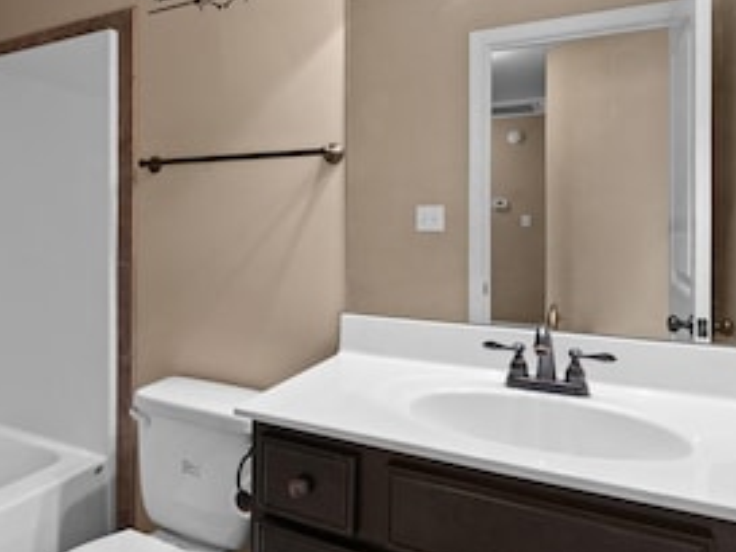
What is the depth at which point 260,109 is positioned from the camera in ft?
5.78

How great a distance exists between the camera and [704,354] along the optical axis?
147 cm

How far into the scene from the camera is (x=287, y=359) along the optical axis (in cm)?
180

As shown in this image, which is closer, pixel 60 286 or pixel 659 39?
pixel 659 39

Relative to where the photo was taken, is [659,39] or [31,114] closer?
[659,39]

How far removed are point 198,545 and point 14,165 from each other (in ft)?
4.79

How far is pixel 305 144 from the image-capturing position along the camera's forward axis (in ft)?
5.66

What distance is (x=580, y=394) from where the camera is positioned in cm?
142

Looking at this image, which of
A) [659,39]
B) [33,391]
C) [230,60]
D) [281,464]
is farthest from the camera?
[33,391]

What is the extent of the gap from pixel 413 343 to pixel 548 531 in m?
0.66

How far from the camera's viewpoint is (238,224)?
182 centimetres

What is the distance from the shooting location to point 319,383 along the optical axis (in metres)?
1.41

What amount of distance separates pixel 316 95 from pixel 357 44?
0.55ft

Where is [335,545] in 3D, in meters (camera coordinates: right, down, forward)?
(-0.08, 0.47, 1.18)

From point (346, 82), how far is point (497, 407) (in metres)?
0.87

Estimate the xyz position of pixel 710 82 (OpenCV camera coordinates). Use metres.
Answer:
(0.65, -0.40, 1.45)

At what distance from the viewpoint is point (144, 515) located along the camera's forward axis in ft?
6.62

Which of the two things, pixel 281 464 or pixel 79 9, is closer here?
pixel 281 464

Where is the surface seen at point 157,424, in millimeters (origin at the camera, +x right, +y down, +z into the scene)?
(-602, 412, 1714)

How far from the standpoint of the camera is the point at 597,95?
151cm

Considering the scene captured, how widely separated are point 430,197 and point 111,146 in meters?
1.04

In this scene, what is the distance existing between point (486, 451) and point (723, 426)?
0.47 m

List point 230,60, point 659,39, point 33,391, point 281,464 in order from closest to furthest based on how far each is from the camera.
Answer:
1. point 281,464
2. point 659,39
3. point 230,60
4. point 33,391
